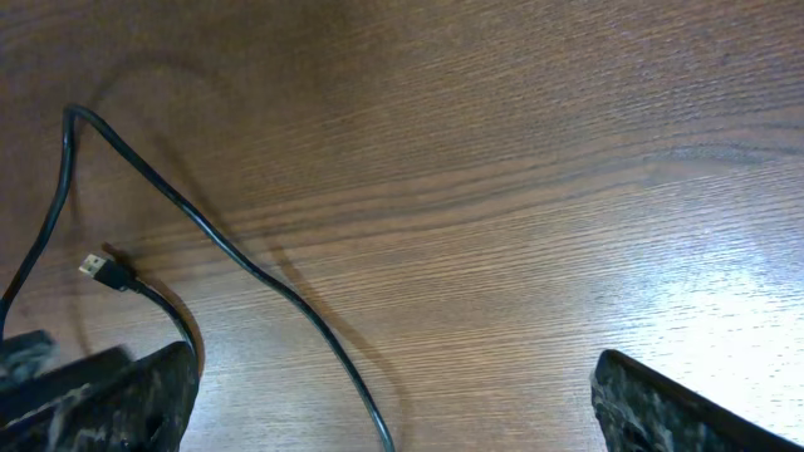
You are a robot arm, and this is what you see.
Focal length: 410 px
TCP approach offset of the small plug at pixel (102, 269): 15.7 cm
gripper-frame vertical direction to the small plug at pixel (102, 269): Down
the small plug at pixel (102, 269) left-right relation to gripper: Left
